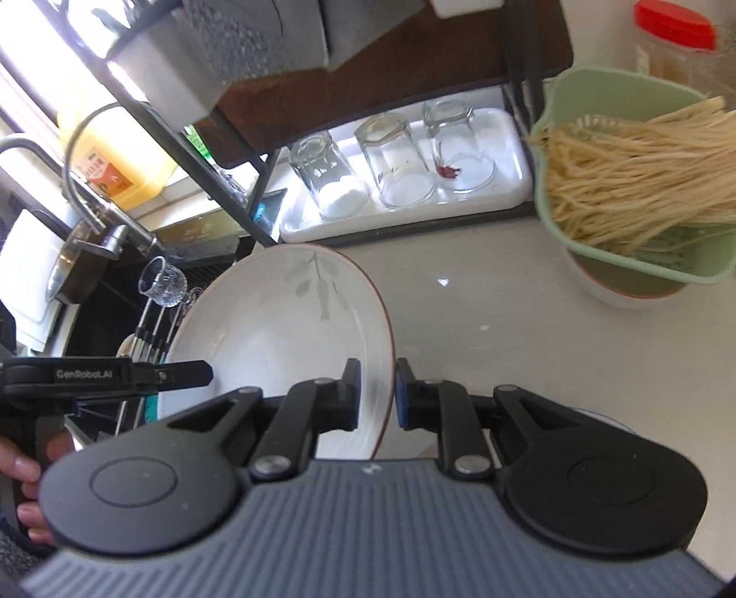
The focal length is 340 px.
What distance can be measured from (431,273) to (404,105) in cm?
16.0

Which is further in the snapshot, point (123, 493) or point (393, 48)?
point (393, 48)

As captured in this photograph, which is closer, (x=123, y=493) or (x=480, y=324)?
(x=123, y=493)

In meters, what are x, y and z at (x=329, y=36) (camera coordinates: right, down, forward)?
(-0.030, -0.171, 0.191)

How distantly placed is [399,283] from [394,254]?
33mm

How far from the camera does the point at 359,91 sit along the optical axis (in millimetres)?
281

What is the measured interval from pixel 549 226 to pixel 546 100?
0.092 metres

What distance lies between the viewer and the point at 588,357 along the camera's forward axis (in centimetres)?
21.1

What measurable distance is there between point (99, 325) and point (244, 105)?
789 millimetres

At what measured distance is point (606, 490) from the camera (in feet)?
0.132

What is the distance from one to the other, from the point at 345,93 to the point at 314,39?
0.314ft

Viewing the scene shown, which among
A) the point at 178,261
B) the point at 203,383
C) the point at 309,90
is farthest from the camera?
the point at 178,261

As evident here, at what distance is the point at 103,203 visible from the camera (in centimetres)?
46.4

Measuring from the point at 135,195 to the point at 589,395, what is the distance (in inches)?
30.41

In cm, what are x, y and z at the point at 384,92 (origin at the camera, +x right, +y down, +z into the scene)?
(1.1, -17.5, 28.1)

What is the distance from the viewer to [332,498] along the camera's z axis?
4.6 cm

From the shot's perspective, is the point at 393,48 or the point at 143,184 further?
the point at 143,184

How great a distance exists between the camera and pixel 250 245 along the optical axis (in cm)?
43.0

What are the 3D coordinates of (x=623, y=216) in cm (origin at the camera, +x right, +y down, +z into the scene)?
(14.4, -3.7, 15.4)

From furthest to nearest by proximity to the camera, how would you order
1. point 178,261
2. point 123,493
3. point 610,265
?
point 178,261 → point 610,265 → point 123,493

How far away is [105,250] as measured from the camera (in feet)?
1.552

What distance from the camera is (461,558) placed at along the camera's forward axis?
33 millimetres

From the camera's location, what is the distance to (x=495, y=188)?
292 mm
